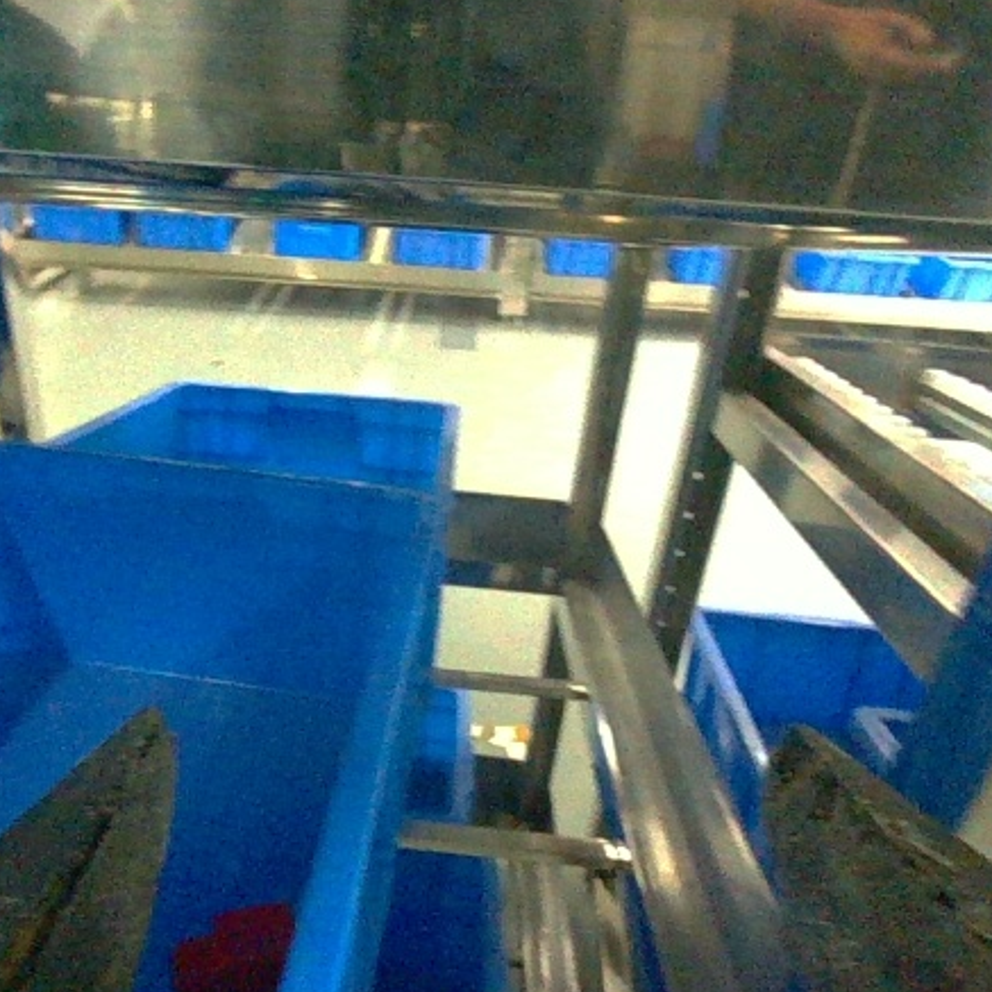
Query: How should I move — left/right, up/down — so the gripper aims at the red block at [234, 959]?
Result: 7.4 centimetres left; 28.9 centimetres down
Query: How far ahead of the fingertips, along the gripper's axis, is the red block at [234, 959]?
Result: 17.5 centimetres
